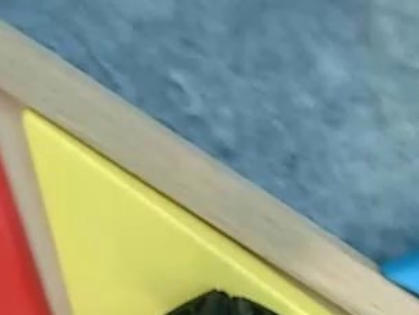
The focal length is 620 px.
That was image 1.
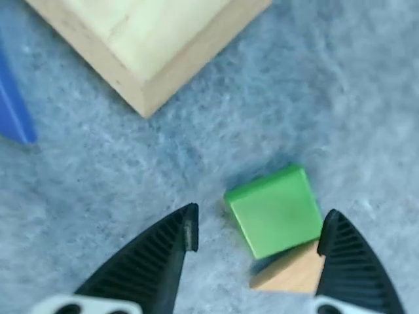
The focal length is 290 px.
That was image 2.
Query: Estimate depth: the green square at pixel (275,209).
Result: About 125 mm.
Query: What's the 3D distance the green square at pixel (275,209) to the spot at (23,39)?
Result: About 118 mm.
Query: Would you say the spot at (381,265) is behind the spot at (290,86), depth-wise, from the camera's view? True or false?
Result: False.
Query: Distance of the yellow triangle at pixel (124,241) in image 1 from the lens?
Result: About 122 mm.
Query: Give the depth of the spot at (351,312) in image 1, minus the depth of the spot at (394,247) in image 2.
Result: -21 mm.
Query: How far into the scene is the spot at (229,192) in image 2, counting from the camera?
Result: About 132 mm.
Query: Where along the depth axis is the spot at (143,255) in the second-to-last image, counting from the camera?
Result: About 122 mm.
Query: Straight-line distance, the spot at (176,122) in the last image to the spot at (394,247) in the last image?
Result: About 122 mm.
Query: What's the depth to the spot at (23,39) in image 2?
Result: About 110 mm.
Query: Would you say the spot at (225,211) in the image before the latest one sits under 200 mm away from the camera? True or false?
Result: True.
